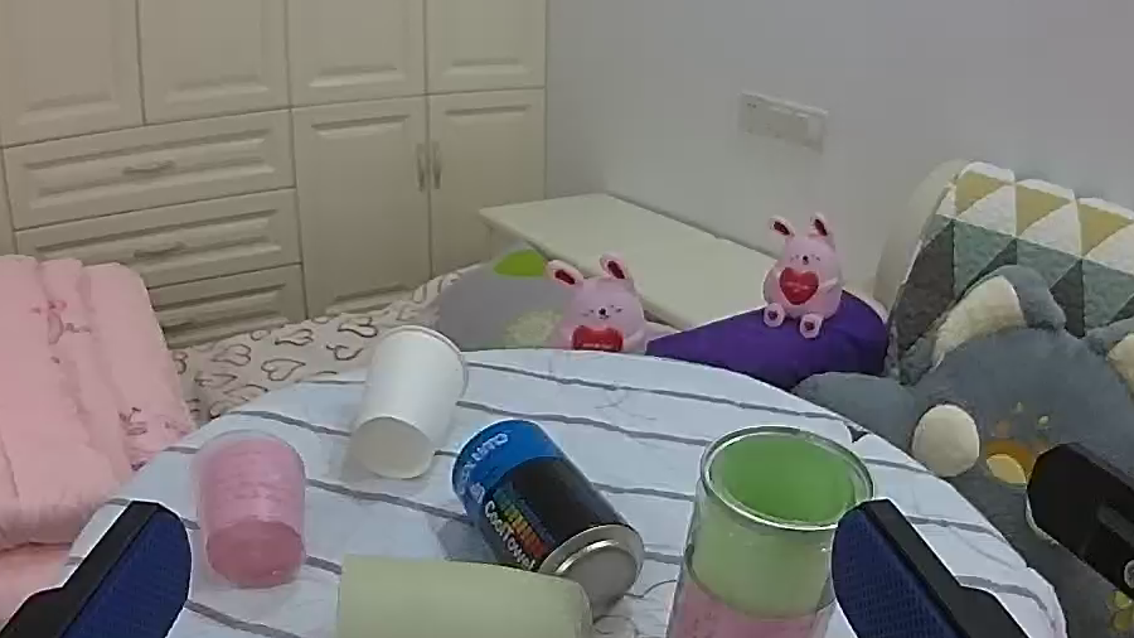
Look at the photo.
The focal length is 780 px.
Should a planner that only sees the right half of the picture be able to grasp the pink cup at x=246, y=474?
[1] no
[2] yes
1
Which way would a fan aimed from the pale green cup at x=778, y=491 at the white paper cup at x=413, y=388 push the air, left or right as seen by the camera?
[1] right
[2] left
2
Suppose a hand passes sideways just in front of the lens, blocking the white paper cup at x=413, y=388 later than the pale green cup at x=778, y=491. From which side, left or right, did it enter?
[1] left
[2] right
2
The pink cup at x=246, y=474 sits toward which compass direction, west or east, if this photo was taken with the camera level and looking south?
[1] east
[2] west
1
